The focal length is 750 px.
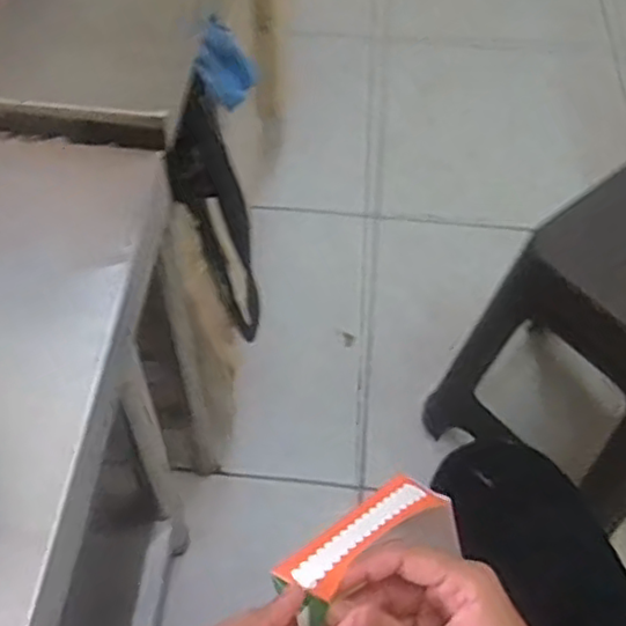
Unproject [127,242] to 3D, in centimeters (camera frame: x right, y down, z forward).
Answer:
(-13.1, -5.0, 52.9)

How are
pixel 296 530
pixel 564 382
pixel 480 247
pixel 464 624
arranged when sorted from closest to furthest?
pixel 464 624
pixel 296 530
pixel 564 382
pixel 480 247

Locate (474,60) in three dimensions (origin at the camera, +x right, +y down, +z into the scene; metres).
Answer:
(0.390, -0.609, 1.838)

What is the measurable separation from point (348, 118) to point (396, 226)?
384 millimetres

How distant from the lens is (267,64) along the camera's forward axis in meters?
1.395

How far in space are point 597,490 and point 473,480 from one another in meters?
0.702

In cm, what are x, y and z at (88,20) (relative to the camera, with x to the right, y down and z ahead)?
(-19.4, -25.3, 64.5)

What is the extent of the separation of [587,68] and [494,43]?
23.3cm

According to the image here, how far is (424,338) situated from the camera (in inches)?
59.98

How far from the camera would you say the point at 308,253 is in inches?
58.37

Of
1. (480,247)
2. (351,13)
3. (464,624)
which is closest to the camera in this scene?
(464,624)

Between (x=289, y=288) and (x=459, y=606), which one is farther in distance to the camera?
(x=289, y=288)

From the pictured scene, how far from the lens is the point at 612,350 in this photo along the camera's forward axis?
92.2cm

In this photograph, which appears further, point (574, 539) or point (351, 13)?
point (351, 13)

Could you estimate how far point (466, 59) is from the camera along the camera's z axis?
1.833m

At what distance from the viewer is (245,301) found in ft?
3.381

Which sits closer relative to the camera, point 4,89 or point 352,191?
point 4,89

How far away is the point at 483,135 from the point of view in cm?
184.1

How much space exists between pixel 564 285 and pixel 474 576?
608mm

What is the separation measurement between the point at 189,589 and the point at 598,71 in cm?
149.3

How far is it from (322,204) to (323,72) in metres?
0.304

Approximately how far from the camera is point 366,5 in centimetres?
202.8

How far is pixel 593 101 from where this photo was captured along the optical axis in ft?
5.918
